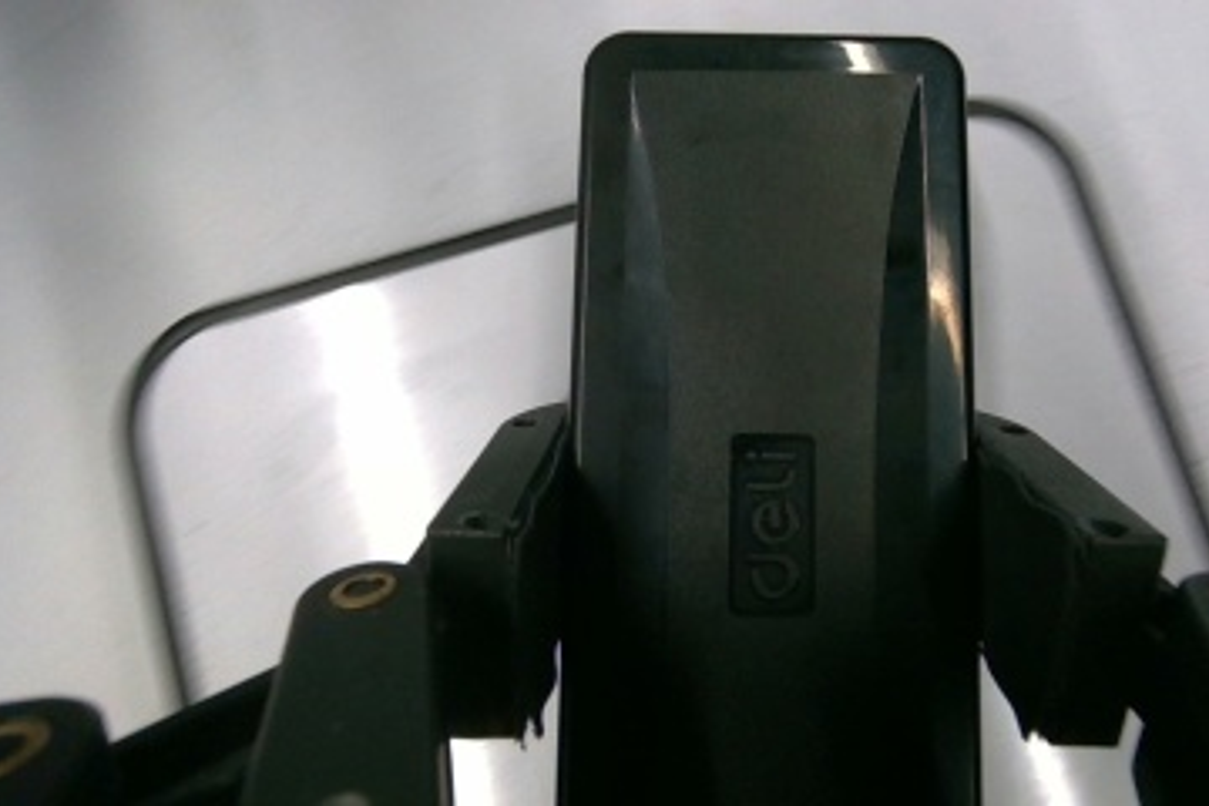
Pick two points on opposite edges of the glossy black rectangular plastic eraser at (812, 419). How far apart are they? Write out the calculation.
Actual size: about 4.3 cm
Edges: (575, 419), (968, 419)
Size in the image = 968 - 575 = 393 px
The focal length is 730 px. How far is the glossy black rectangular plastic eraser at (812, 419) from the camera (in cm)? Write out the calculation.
Distance = focal length * actual size / size in the image = 730 * 4.3 / 393 = 8.0 cm
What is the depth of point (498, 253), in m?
0.12
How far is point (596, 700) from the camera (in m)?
0.08
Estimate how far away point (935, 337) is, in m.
0.08
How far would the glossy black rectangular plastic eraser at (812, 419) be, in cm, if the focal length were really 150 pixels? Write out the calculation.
Distance = focal length * actual size / size in the image = 150 * 4.3 / 393 = 1.6 cm
